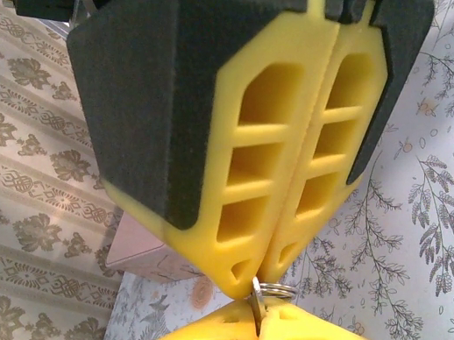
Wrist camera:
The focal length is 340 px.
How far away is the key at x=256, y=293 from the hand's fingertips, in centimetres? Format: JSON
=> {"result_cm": 1.9}
